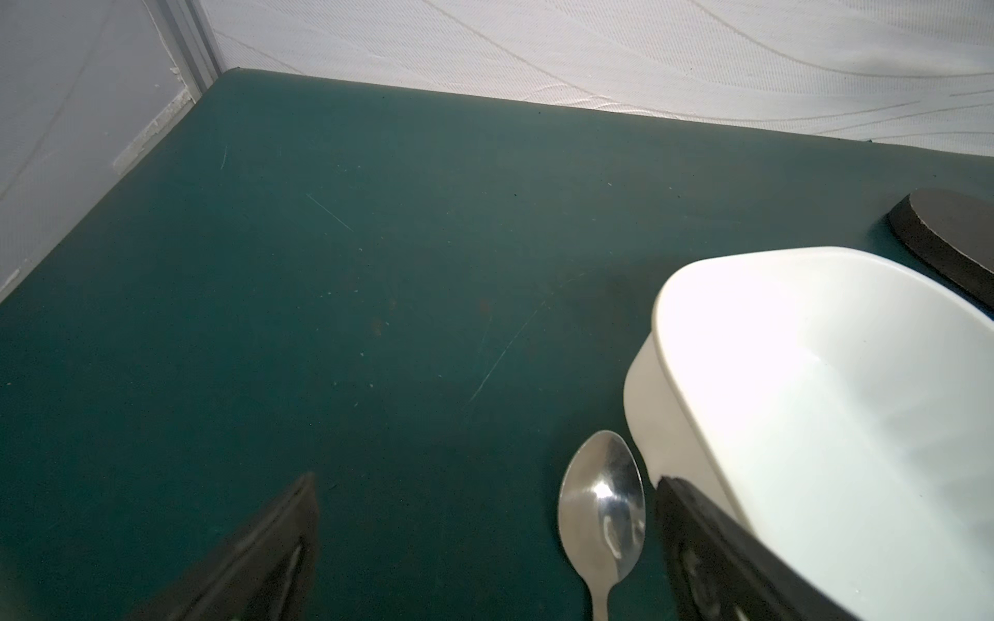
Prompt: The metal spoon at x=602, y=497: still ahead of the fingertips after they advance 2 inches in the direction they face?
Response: no

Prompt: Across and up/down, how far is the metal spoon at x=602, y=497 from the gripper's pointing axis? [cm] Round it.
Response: It's 4 centimeters to the right and 4 centimeters down in the gripper's frame.

